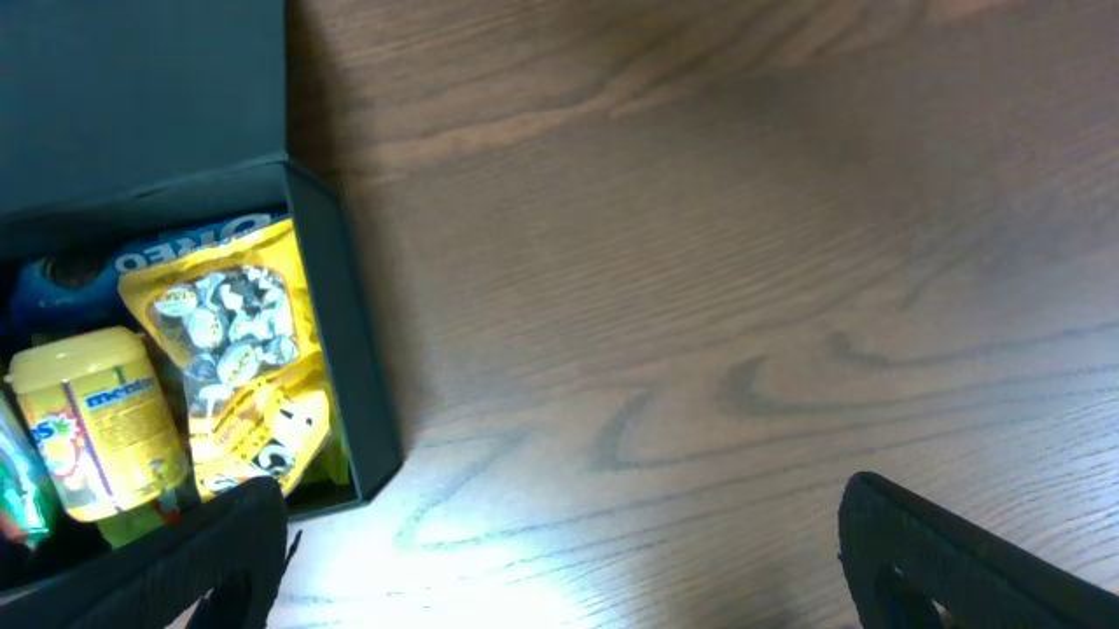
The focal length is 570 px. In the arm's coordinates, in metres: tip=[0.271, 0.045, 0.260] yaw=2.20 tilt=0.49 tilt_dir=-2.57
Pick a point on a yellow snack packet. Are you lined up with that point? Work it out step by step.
Yellow snack packet: pixel (219, 303)
Where the gripper would land: (543, 392)
Offset right in the picture: about -0.174 m
Offset up in the picture: about 0.051 m
Picture right, in the arm's axes = (cos(yaw), sin(yaw)) = (cos(2.20), sin(2.20)) = (-0.589, 0.808)
Picture up, in the arm's axes = (-sin(yaw), cos(yaw)) = (-0.808, -0.589)
Move = offset right * picture right + offset up * picture up = -0.174 * (-0.589, 0.808) + 0.051 * (-0.808, -0.589) = (0.061, -0.171) m
New position = tip + move = (0.271, 0.045) + (0.061, -0.171) = (0.332, -0.126) m
Length of the move = sqrt(0.061^2 + (-0.171)^2) = 0.182 m
Lined up (within 0.02 m)? 0.182 >= 0.02, so no
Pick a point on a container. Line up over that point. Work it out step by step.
Container: pixel (83, 383)
Where the gripper would land: (543, 392)
Offset right in the picture: about -0.243 m
Offset up in the picture: about 0.008 m
Picture right, in the arm's axes = (cos(yaw), sin(yaw)) = (cos(2.20), sin(2.20)) = (-0.589, 0.808)
Picture up, in the arm's axes = (-sin(yaw), cos(yaw)) = (-0.808, -0.589)
Move = offset right * picture right + offset up * picture up = -0.243 * (-0.589, 0.808) + 0.008 * (-0.808, -0.589) = (0.137, -0.201) m
New position = tip + move = (0.271, 0.045) + (0.137, -0.201) = (0.408, -0.156) m
Length of the move = sqrt(0.137^2 + (-0.201)^2) = 0.243 m
Lined up to begin with (within 0.02 m)? 0.243 >= 0.02, so no
